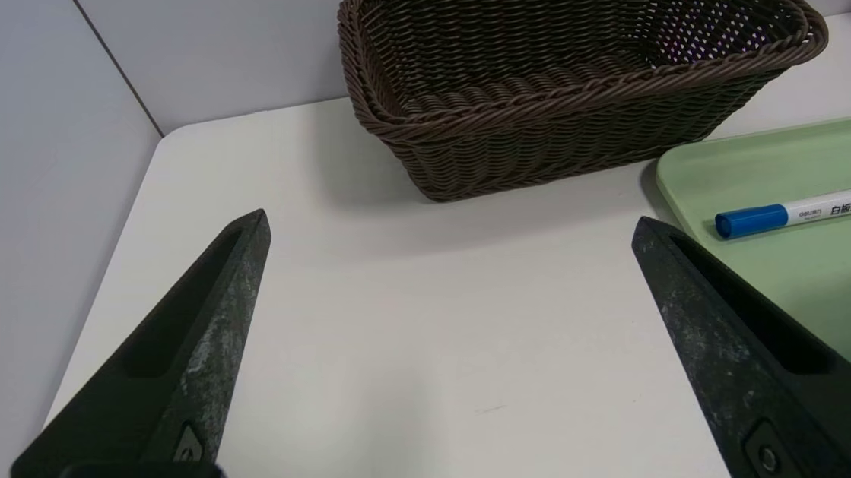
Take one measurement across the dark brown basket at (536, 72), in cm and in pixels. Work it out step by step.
Physical size ≈ 29.4 cm
Opposite edges: (352, 102), (818, 14)
Size in pixels = sqrt((818 - 352)^2 + (102 - 14)^2) = 474 px
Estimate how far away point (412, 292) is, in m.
0.330
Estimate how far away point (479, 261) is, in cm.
33.9
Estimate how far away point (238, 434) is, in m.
0.283
